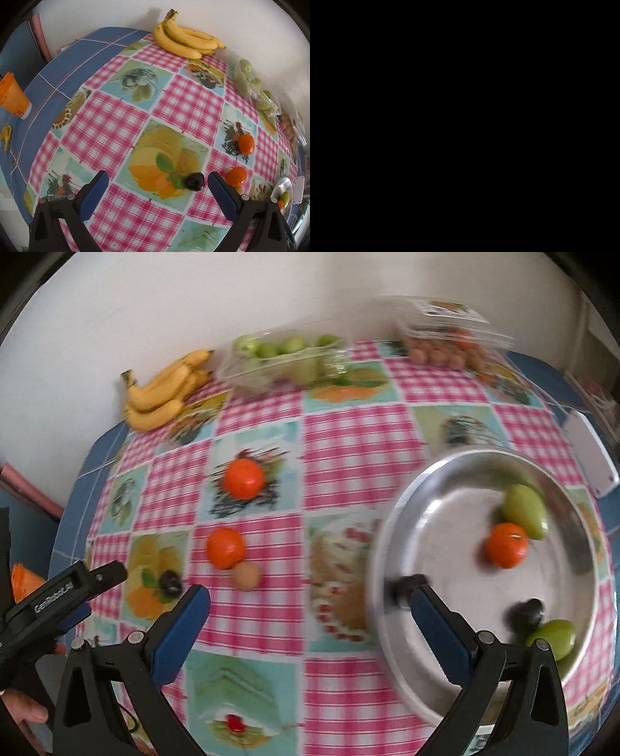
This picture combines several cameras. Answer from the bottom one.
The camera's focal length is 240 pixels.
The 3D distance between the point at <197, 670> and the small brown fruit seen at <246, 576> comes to 111 mm.
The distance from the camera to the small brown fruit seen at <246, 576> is 179 mm.
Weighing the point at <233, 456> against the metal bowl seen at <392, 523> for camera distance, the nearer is the metal bowl seen at <392, 523>.
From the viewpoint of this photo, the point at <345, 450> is 228 mm away.
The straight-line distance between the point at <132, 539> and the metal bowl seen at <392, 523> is 313 mm.
